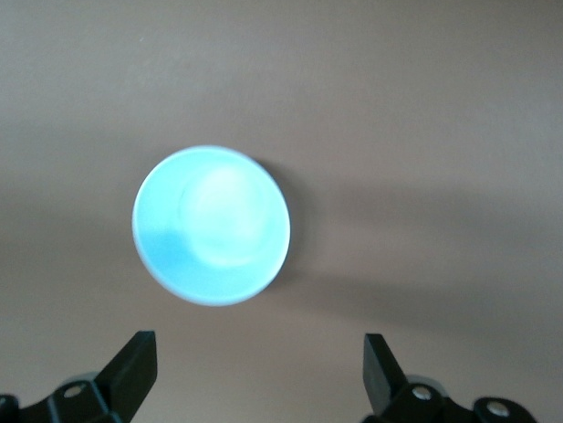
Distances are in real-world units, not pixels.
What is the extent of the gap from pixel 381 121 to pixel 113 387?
0.809ft

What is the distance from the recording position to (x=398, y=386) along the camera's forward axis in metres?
0.11

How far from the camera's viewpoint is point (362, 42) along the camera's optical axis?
26.7cm

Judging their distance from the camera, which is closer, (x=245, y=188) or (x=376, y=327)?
(x=245, y=188)

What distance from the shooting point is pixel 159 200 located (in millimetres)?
285

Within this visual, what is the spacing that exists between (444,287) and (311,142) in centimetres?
16.7

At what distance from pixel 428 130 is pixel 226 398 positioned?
30.8 cm

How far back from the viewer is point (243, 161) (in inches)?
10.39

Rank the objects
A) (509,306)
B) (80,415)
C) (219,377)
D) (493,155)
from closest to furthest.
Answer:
(80,415)
(493,155)
(509,306)
(219,377)

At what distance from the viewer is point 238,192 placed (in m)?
0.29

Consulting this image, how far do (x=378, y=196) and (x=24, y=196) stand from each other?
319 millimetres

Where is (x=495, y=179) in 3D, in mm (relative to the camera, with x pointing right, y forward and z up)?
(169, 275, 25)

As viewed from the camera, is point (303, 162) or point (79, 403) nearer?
point (79, 403)

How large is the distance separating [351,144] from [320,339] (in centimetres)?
17.5

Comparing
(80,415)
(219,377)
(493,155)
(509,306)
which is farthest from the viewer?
(219,377)

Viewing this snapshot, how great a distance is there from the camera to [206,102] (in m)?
0.29

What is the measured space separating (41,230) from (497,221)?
40.3 cm

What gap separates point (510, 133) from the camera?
0.27 m

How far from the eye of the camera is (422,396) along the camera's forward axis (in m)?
0.10

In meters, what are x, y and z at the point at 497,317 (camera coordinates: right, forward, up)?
(0.186, 0.297, -0.091)

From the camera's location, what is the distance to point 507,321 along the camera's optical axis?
0.30m

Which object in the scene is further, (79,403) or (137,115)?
(137,115)

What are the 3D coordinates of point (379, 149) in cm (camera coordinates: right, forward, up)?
(7.8, 28.1, 5.0)
